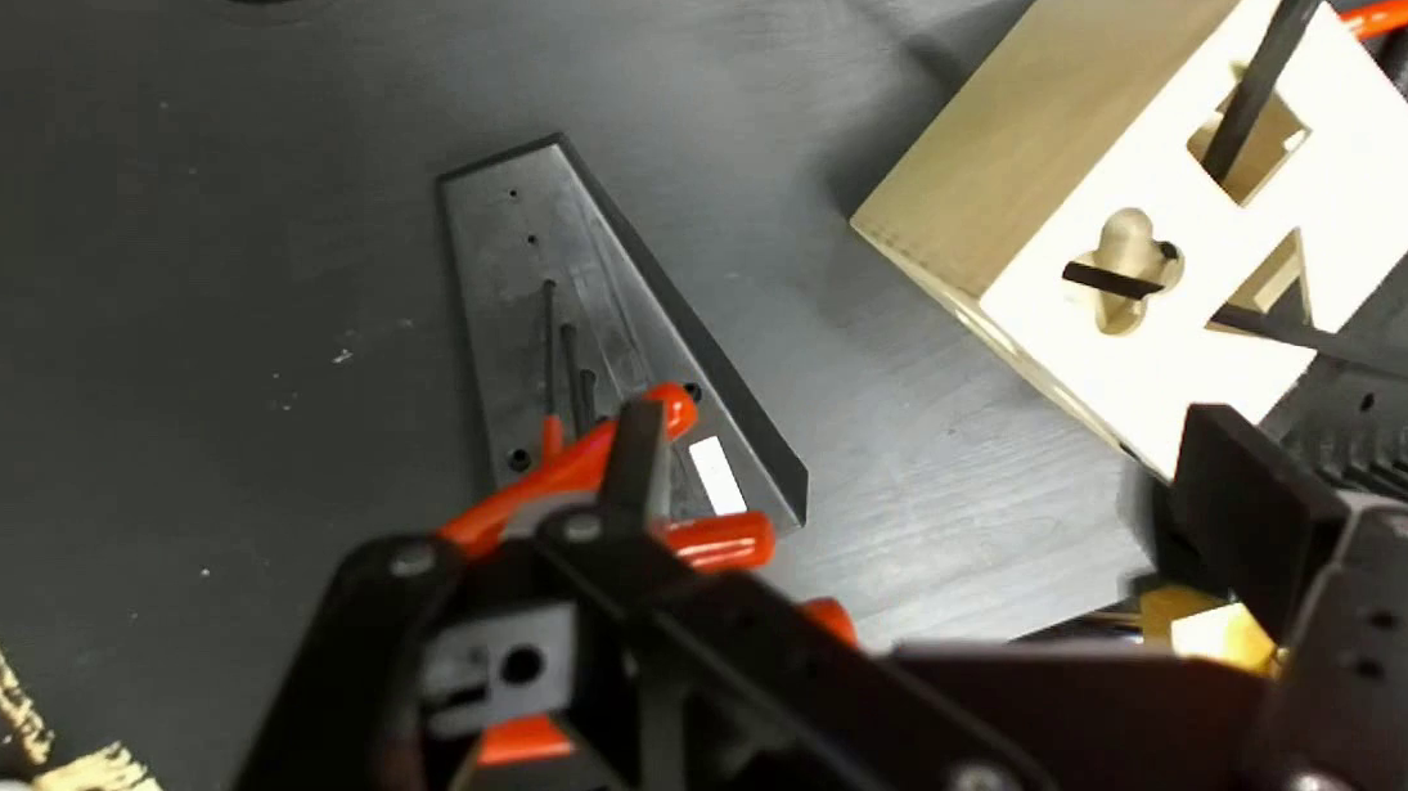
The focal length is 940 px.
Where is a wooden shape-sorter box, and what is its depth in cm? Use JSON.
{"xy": [1051, 175], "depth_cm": 31.3}
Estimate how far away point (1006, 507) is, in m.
0.493
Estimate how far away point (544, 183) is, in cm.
38.2
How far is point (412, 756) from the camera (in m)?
0.083
